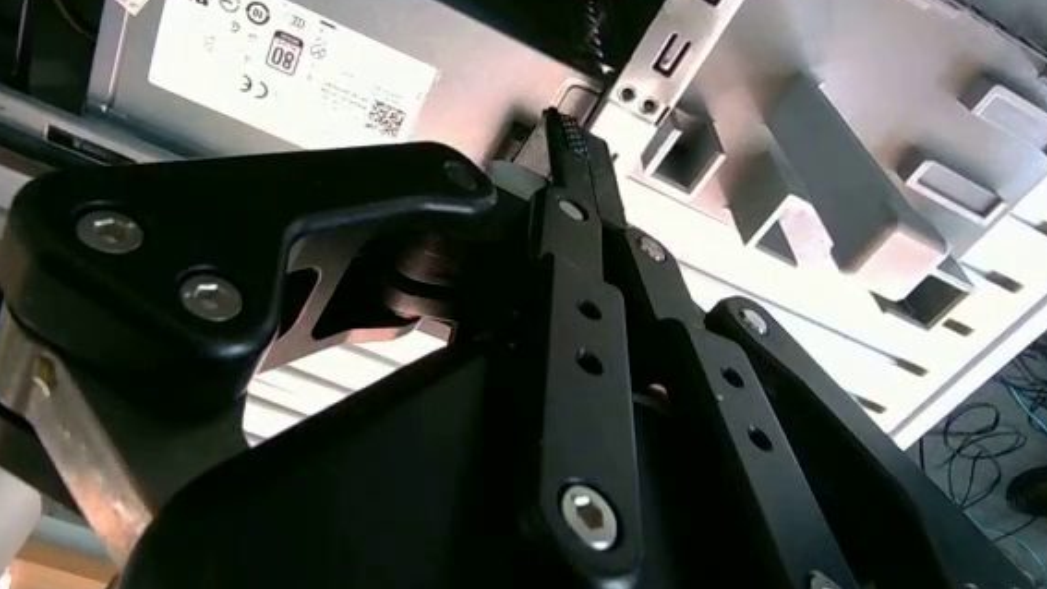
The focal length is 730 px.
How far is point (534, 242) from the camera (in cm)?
11.5
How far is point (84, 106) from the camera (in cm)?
22.2
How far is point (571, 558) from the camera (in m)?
0.061
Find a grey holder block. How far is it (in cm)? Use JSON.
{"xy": [889, 246], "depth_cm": 25.2}
